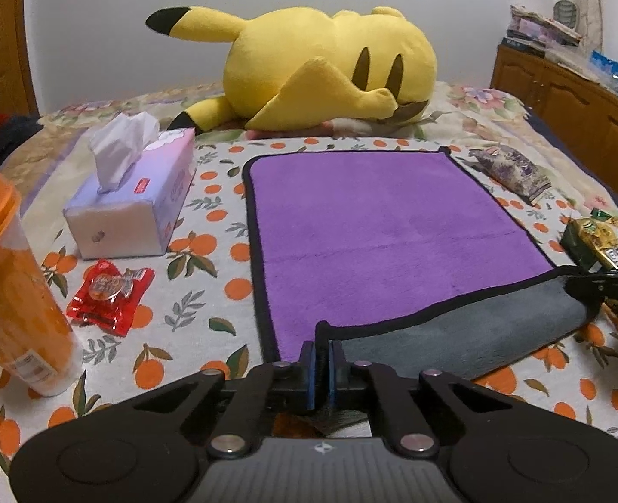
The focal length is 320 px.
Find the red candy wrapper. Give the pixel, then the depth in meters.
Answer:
(109, 297), 0.198 meters

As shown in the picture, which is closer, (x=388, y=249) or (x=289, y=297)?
(x=289, y=297)

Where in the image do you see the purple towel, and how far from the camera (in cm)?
(378, 231), 28.4 cm

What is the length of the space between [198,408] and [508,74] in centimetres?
204.5

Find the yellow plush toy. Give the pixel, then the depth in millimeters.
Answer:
(322,71), 388 millimeters

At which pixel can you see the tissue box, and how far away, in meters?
(133, 200), 0.219 meters

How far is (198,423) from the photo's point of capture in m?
0.07

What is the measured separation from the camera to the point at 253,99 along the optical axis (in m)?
0.47

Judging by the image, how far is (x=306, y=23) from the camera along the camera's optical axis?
1.429 feet

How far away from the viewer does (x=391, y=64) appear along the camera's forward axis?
1.532 ft

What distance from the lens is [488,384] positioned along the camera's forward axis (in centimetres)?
17.5

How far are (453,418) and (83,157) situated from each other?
61.0 cm

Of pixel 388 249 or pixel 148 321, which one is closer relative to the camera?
pixel 148 321

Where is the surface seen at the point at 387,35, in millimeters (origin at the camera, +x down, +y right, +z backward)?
(-378, 129, -455)

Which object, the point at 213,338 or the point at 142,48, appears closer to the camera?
the point at 213,338

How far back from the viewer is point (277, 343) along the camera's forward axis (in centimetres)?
19.4

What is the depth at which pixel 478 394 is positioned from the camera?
7.3 centimetres

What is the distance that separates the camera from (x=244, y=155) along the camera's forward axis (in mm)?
402

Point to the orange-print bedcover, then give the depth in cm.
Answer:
[210, 243], 26.6 cm

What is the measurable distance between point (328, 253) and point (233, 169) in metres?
0.19

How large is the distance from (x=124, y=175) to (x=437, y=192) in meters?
0.33

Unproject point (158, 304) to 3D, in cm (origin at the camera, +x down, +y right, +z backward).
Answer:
(3.7, -11.2, -21.6)

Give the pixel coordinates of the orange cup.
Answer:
(14, 287)
